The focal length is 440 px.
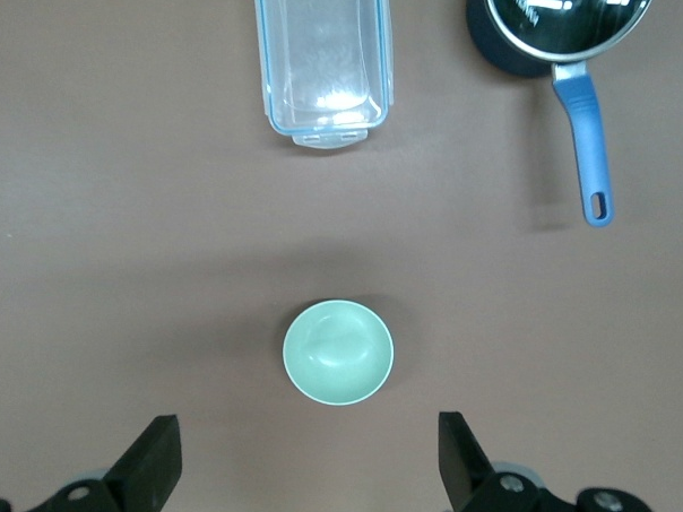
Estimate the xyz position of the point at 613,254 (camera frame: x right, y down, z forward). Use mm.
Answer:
(345, -1, 553)

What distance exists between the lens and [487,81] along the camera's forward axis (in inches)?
20.74

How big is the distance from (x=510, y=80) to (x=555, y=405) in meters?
0.424

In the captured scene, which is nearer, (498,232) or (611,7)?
(611,7)

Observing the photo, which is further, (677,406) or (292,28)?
(677,406)

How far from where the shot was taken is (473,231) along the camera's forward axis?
55.3 centimetres

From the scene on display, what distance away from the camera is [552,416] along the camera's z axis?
0.585m

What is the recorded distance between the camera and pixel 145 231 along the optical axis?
1.831ft

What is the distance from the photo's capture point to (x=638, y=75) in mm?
522

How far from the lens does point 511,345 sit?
573 mm

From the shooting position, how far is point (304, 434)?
596 millimetres

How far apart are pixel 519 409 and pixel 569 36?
455 millimetres

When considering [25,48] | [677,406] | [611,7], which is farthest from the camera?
[677,406]

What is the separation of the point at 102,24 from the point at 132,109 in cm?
10.3

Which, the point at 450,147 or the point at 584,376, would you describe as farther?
the point at 584,376

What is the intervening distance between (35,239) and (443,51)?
0.567 metres

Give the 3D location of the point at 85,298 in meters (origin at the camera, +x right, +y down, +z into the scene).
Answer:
(-0.339, 0.057, 0.573)

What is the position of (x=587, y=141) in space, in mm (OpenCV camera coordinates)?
(258, -120, 460)

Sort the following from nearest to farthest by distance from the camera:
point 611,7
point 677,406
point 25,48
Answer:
point 611,7, point 25,48, point 677,406

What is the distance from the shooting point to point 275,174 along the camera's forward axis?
21.49 inches

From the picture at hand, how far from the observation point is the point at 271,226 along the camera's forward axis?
55.6cm

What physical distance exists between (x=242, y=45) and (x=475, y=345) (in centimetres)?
47.6

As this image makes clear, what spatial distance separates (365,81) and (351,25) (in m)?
0.064
